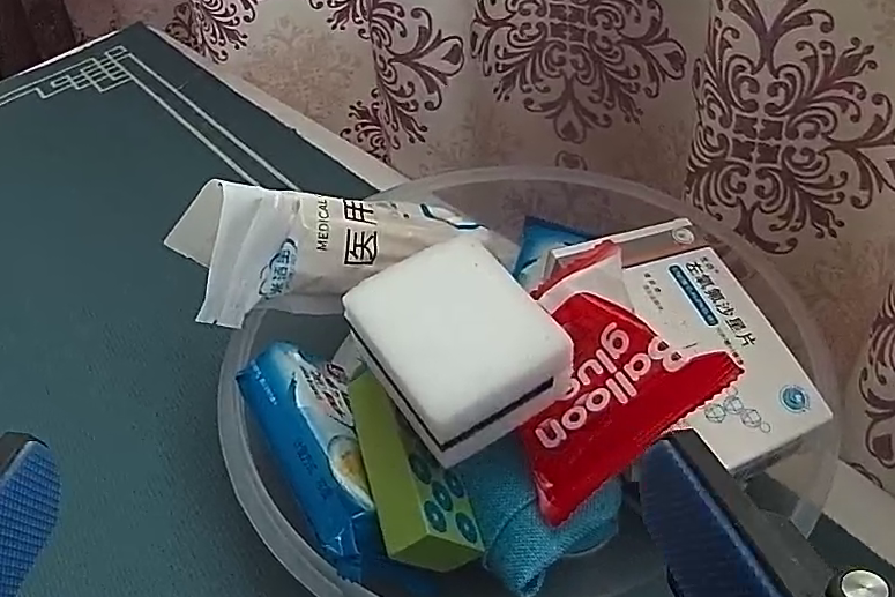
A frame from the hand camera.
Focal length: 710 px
**What's the 3D distance the red packet located at <634, 386> to the white sponge located at <467, 355> (mm)? Just the number.**
48

**Does the white sponge have a width larger than 20 mm?**
Yes.

